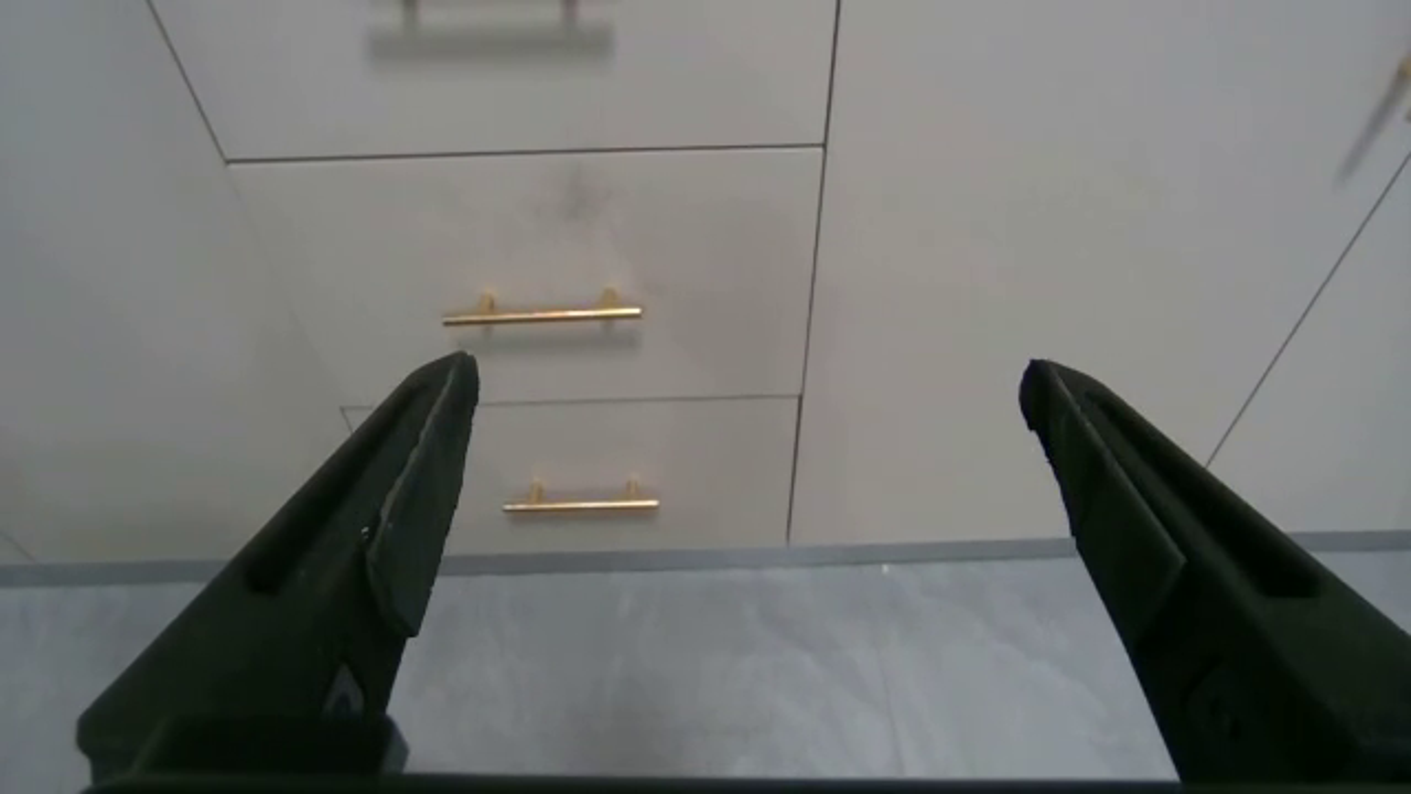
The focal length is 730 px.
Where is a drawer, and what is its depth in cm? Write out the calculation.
Location: (677, 228)
Opposite edges: (288, 285), (810, 271)
Span in pixels = √((810 - 288)² + (285 - 271)²) = 522 px
True span ≈ 41.5 cm
Depth = focal length · true span / span in pixels = 730 · 41.5 / 522 = 58.0 cm
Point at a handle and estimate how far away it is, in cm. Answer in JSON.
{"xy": [629, 503], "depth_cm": 73.2}
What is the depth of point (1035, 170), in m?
0.53
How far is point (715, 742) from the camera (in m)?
0.76
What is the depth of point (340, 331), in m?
0.60
